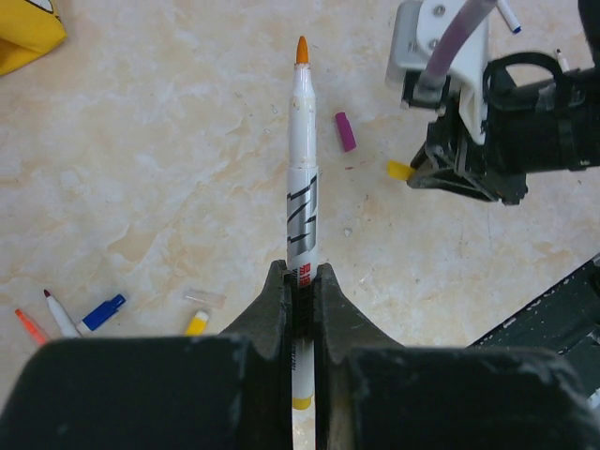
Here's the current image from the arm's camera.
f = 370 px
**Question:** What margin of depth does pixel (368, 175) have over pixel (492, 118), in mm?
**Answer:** ~166 mm

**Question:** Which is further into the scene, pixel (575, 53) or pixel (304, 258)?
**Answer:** Pixel (575, 53)

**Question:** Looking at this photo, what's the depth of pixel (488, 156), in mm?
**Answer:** ~219 mm

